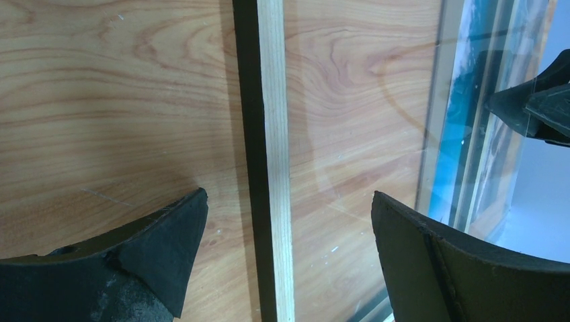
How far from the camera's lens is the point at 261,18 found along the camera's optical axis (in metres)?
0.126

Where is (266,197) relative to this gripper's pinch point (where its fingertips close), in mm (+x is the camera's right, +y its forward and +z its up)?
(-12, 11, -1)

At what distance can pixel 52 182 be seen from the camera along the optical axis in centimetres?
11.0

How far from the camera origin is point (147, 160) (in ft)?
0.429

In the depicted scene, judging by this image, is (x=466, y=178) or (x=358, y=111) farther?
(x=466, y=178)

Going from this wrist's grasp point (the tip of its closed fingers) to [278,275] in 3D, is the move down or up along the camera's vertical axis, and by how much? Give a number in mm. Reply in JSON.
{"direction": "down", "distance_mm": 52}

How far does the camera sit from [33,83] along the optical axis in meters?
0.100

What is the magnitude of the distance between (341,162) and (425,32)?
14.4cm

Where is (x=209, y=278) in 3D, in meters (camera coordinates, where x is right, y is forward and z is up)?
(-0.048, 0.170, -0.068)

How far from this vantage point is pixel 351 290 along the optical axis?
287mm

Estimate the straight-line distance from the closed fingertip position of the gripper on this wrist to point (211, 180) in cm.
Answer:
4.2

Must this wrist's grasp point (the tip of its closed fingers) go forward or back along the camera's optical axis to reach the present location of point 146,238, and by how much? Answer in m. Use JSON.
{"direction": "back", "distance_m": 0.062}

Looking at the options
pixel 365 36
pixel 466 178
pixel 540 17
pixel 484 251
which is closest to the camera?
pixel 484 251

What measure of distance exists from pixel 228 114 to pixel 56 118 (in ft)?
0.234

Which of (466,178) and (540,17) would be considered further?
(540,17)

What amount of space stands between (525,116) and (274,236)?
0.993 ft

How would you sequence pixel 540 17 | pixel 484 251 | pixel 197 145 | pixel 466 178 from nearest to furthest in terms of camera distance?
pixel 484 251, pixel 197 145, pixel 466 178, pixel 540 17

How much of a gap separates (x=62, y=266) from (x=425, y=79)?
0.976 feet

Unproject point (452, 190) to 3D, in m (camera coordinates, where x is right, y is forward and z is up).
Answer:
(0.219, 0.389, -0.036)

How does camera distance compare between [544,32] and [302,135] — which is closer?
[302,135]

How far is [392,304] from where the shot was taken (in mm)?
119

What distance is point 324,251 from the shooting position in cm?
23.8

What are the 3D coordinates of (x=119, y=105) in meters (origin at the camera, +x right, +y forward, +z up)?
(-0.070, 0.118, 0.024)

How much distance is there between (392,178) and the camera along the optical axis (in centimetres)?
28.3

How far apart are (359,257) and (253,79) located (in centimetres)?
21.1

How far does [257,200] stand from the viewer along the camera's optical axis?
0.553ft

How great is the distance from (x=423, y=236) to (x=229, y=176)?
0.104 metres
